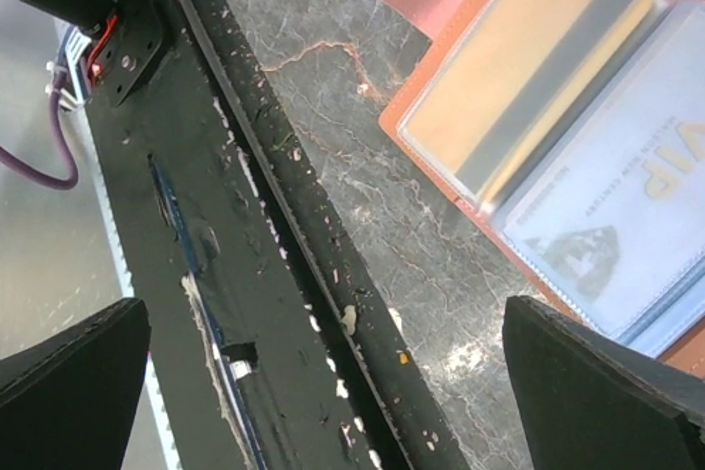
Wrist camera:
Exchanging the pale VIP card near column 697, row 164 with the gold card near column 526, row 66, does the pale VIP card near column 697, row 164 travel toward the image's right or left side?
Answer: left
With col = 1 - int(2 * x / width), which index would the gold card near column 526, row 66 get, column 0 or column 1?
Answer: column 0
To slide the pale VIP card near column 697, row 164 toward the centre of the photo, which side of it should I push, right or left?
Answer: right
